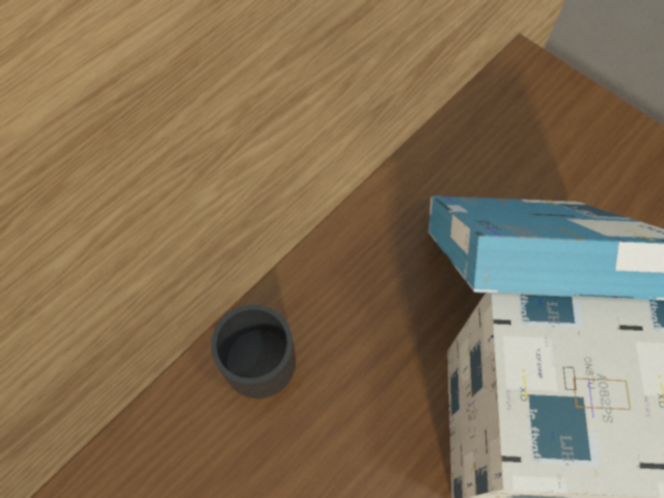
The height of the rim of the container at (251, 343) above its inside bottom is 36 millimeters.
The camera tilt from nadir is 24°.
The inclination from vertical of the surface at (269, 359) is 90°.
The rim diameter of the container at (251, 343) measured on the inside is 36 millimeters.
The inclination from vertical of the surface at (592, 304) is 90°.
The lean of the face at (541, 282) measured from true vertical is 55°.
